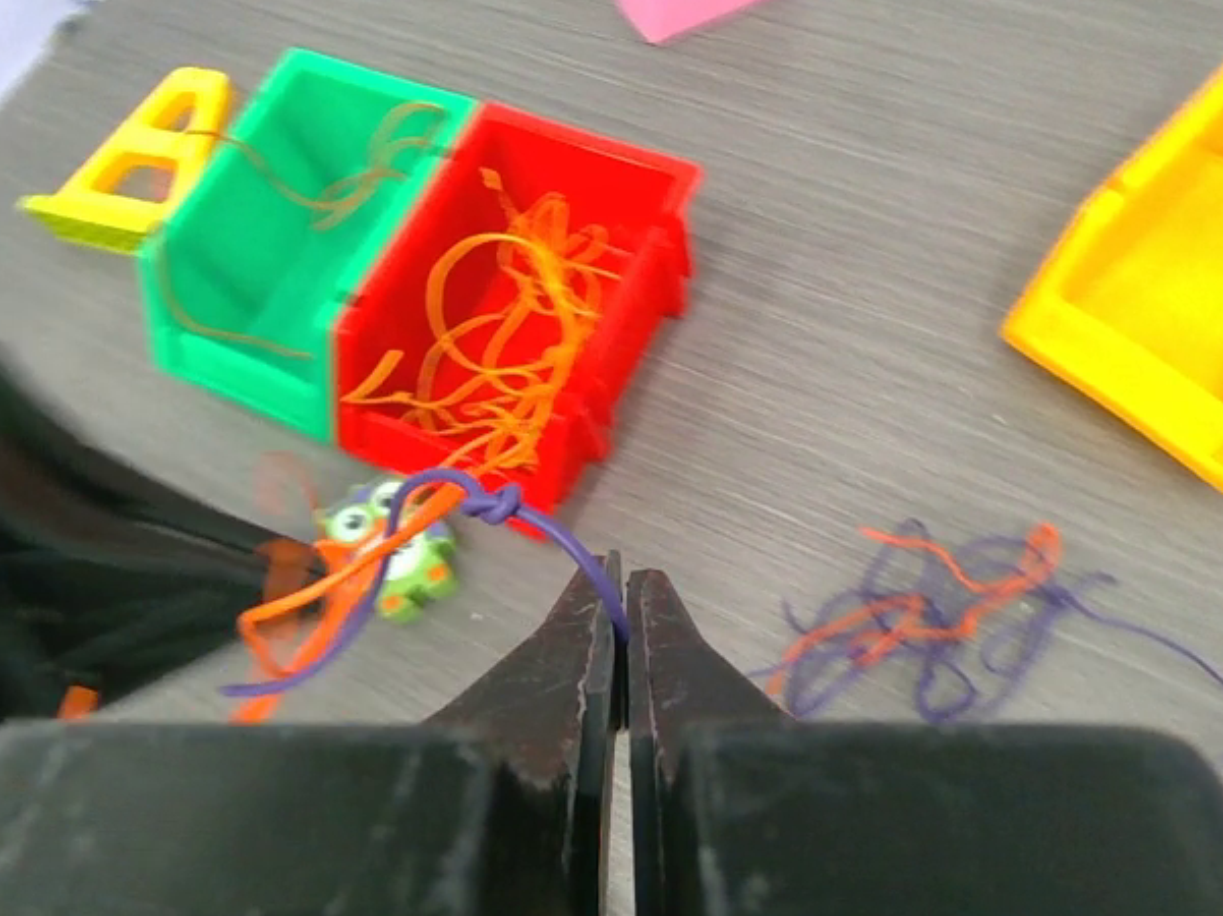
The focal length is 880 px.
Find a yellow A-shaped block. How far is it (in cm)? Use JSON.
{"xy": [163, 137], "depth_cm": 54.6}
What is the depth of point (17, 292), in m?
0.538
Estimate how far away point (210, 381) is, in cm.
45.3
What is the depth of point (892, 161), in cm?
48.1
